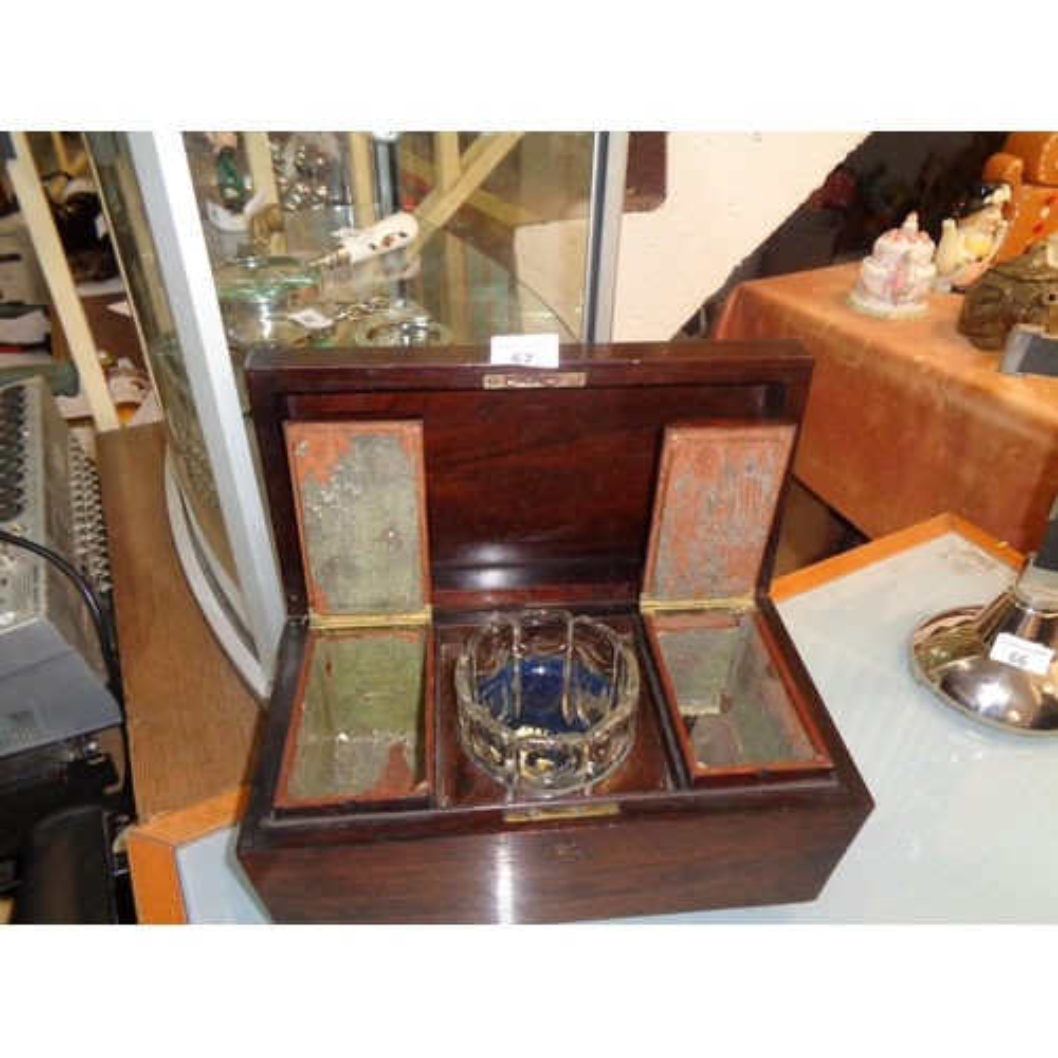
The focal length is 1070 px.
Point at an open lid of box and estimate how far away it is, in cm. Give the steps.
Pixel: (525, 451)
Edge pixels: (263, 464), (800, 417)
Span in the image = √((800 − 263)² + (464 − 417)²) = 539 px
Physical span ≈ 30.2 cm
Distance = focal length × physical span / span in the image = 1070 × 30.2 / 539 = 60.0 cm
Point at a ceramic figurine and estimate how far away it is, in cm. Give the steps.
Pixel: (972, 238)
Edge pixels: (944, 293), (997, 180)
Span in the image = √((997 − 944)² + (293 − 180)²) = 125 px
Physical span ≈ 12.3 cm
Distance = focal length × physical span / span in the image = 1070 × 12.3 / 125 = 105.3 cm
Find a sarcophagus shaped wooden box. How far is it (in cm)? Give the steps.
Pixel: (536, 642)
Edge pixels: (451, 350), (612, 917)
Span in the image = √((612 − 451)² + (917 − 350)²) = 589 px
Physical span ≈ 32.3 cm
Distance = focal length × physical span / span in the image = 1070 × 32.3 / 589 = 58.7 cm
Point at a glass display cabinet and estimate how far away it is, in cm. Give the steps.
Pixel: (326, 288)
Edge pixels: (166, 424), (623, 136)
Span in the image = √((623 − 166)² + (424 − 136)²) = 540 px
Physical span ≈ 42.6 cm
Distance = focal length × physical span / span in the image = 1070 × 42.6 / 540 = 84.4 cm
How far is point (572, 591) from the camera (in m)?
0.629
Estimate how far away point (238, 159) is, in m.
0.913
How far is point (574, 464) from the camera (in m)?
0.613
